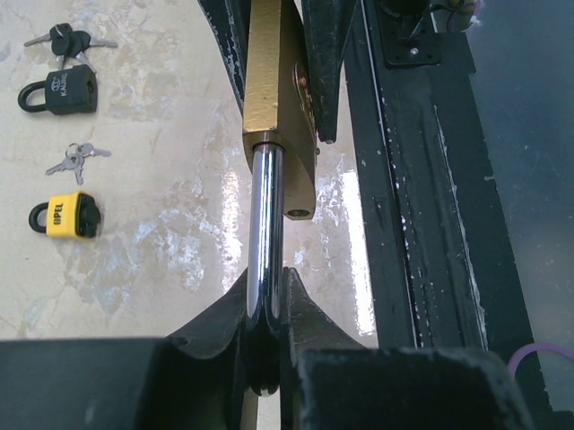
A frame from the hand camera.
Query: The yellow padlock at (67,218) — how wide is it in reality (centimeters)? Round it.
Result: 4
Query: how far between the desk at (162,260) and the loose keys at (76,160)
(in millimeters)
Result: 161
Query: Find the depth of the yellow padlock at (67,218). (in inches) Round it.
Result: 14
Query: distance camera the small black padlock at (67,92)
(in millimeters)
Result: 399
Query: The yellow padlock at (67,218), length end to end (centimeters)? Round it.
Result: 7
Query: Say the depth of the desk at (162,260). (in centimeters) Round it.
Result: 36
